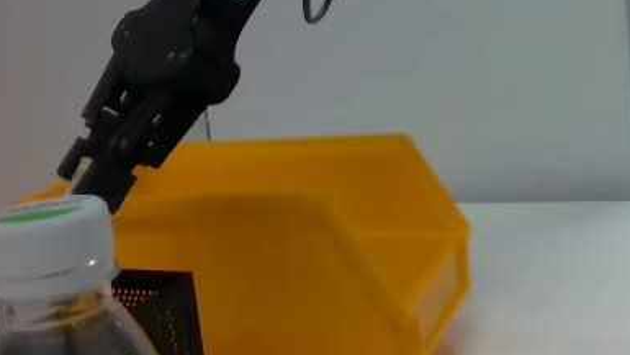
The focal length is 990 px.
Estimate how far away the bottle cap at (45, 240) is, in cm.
26.3
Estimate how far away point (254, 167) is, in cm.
62.7
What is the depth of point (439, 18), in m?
0.886
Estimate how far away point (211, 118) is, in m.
0.965
